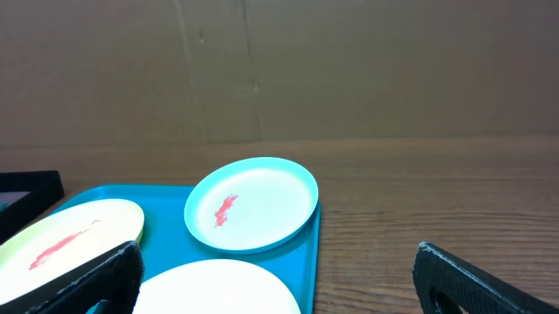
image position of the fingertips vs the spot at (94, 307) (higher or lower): higher
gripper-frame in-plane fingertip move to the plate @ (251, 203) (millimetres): left by 39 / down by 161
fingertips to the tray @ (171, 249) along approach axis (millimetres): 204
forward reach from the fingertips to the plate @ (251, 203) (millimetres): 271
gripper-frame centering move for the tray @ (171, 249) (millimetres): left by 135 / down by 185
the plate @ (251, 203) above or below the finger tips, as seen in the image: above
